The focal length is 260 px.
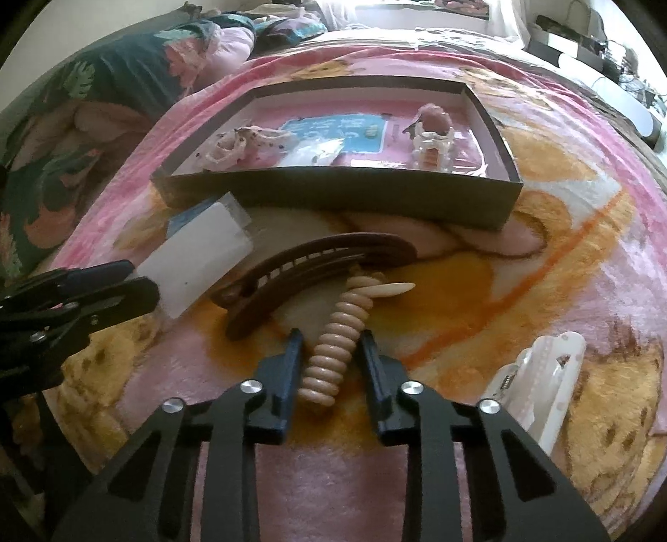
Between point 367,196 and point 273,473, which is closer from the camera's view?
point 273,473

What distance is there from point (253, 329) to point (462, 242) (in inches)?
5.22

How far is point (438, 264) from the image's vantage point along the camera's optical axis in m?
0.142

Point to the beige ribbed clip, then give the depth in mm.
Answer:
(339,341), 108 mm

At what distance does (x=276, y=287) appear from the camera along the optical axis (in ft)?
0.402

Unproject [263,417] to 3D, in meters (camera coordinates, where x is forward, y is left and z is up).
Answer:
(0.068, 0.021, -0.044)

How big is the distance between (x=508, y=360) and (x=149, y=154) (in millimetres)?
552

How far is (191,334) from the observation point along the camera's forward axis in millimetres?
131

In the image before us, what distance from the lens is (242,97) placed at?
0.293 meters

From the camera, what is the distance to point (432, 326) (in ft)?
0.397

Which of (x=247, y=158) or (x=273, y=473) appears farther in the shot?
(x=247, y=158)

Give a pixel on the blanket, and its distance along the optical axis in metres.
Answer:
(546, 258), 0.132 metres

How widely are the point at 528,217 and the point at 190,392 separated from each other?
0.809 ft

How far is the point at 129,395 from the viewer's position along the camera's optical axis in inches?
4.37

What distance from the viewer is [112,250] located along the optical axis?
207mm

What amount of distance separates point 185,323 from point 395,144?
0.719 ft

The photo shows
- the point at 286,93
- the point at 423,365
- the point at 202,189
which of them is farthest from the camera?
the point at 286,93

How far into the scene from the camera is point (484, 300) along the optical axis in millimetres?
125

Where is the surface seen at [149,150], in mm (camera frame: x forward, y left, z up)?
(363, 347, 229)
